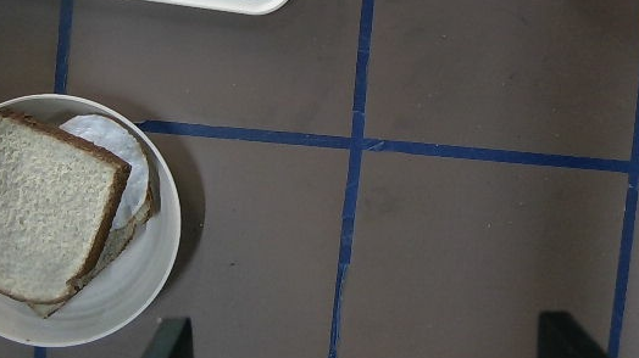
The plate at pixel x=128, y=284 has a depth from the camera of forty-six centimetres.
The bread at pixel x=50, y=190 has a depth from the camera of forty-two centimetres.
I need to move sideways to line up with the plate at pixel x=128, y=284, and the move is seventeen centimetres left.
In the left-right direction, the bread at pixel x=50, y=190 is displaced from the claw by twenty-one centimetres left.
